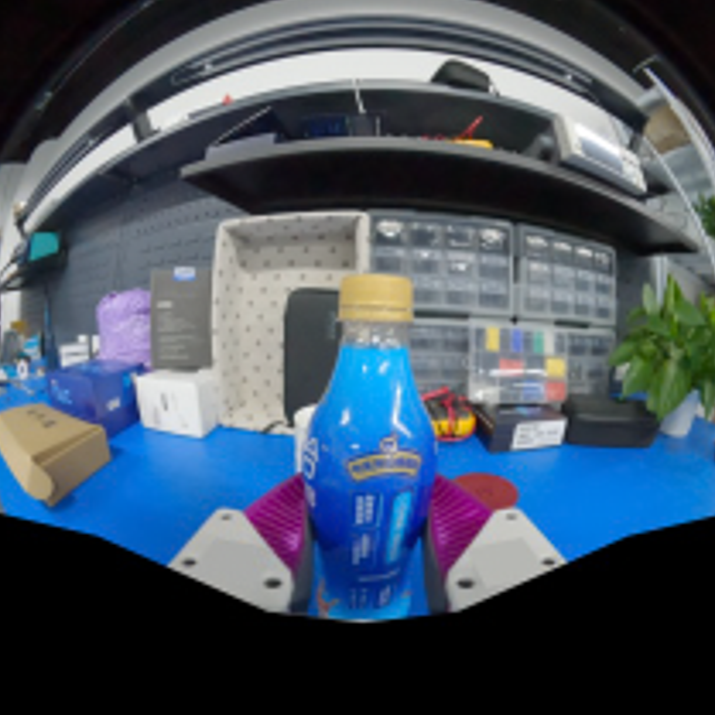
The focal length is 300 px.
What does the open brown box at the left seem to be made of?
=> It seems to be made of cardboard.
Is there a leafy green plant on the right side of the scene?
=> Yes, there is.
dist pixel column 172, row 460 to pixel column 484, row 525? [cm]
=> Approx. 41.3 centimeters.
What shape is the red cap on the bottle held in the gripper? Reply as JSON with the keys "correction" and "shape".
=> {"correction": "The cap is gold or tan, not red.", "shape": "round"}
